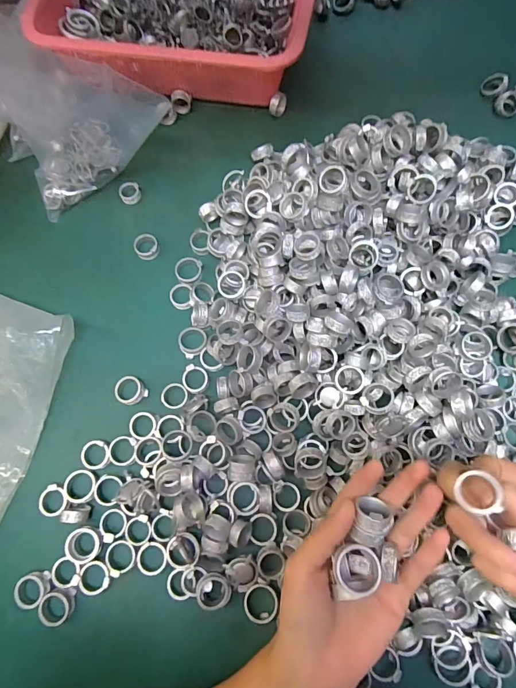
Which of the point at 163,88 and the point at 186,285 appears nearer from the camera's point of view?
the point at 186,285

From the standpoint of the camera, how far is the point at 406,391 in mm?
347

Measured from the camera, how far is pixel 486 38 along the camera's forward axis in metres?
0.506

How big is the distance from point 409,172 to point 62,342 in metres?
0.361

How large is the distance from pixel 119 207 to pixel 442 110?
0.399 meters

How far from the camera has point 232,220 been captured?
0.392 meters

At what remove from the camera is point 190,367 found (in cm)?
37.8

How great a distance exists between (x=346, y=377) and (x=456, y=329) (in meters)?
0.112

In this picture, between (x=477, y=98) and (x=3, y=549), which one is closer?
(x=3, y=549)

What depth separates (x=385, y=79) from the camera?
49.0 centimetres

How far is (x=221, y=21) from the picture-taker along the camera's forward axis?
1.459 ft

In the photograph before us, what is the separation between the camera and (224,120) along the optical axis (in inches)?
18.59

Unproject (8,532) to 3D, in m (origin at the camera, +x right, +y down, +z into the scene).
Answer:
(-0.221, 0.168, 0.345)

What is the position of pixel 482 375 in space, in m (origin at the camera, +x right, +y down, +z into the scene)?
(0.207, 0.029, 0.358)

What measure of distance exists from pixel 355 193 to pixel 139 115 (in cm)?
27.5

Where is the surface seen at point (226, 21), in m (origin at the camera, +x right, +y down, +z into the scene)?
(-0.035, -0.361, 0.445)

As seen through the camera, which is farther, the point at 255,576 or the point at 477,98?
the point at 477,98

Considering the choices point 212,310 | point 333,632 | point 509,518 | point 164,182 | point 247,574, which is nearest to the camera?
point 509,518

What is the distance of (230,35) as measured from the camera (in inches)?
17.32

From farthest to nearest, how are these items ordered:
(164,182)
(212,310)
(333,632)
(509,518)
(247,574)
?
1. (164,182)
2. (212,310)
3. (247,574)
4. (333,632)
5. (509,518)

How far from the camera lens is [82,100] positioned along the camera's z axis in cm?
45.8

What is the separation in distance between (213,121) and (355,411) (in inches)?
14.80

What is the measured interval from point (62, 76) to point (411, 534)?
1.901ft
